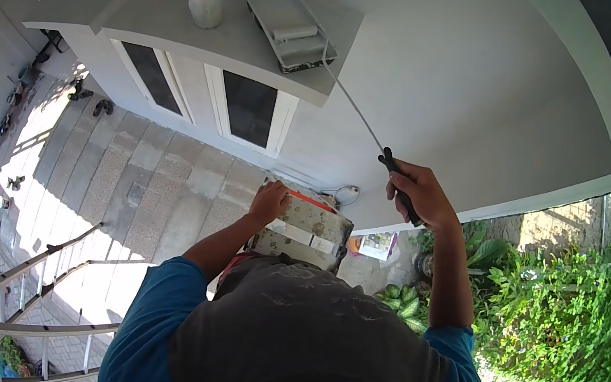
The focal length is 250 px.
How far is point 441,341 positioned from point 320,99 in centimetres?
58.6

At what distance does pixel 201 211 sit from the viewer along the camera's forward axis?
8.180 ft

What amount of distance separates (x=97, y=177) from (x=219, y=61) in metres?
2.684

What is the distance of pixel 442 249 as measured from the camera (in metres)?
0.366

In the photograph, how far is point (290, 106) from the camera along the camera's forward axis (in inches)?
57.53

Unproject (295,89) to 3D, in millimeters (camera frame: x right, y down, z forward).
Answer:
(-23, -255, 604)

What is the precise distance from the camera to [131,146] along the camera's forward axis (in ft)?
7.934

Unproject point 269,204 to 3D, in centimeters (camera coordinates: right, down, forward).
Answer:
(-9.7, 3.6, 67.4)

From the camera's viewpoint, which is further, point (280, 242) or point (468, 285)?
point (280, 242)

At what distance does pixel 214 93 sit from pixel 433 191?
159.3 centimetres

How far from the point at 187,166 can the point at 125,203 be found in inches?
34.31

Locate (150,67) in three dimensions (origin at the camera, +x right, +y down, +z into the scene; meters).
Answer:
(-1.100, -0.896, 1.410)

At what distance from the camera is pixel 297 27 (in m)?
0.545

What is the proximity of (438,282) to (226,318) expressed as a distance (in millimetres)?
356

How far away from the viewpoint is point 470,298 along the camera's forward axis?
0.360m

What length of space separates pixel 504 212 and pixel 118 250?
10.678ft

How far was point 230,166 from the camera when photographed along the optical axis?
8.440ft

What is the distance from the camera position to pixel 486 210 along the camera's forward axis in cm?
90.2

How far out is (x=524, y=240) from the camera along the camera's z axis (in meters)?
1.848
